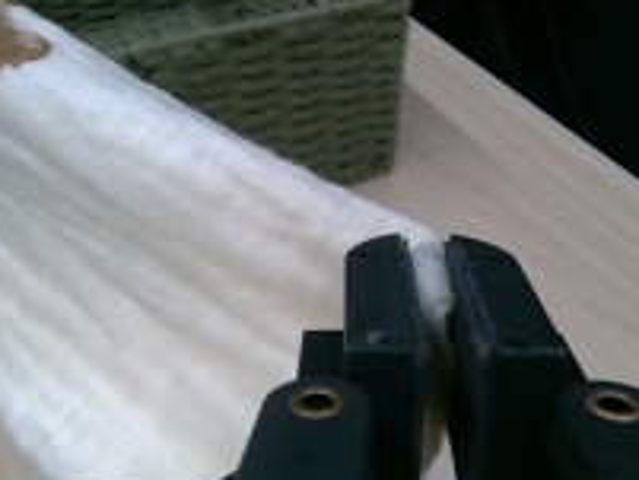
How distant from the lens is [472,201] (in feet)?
1.404

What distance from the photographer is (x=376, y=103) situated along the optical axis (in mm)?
403

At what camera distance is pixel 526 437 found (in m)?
0.074

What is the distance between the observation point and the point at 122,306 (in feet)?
0.464

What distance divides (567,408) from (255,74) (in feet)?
1.007

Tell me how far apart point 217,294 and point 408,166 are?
33.3cm

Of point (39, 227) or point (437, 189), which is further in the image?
point (437, 189)

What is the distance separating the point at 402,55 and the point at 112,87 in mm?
279

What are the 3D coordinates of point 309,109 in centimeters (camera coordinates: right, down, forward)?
(-0.5, -7.2, 38.2)

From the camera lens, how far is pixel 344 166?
42.2cm

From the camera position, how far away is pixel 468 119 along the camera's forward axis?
492mm

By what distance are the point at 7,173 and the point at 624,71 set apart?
1371mm

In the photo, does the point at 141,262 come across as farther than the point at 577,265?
No

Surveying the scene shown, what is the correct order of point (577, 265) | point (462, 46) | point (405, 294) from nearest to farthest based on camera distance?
point (405, 294), point (577, 265), point (462, 46)

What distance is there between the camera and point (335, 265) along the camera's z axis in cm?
12.1

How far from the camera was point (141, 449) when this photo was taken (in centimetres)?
13.5

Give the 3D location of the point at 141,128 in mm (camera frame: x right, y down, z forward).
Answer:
(-32, -20, 129)

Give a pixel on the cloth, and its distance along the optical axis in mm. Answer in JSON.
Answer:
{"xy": [46, 255], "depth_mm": 149}
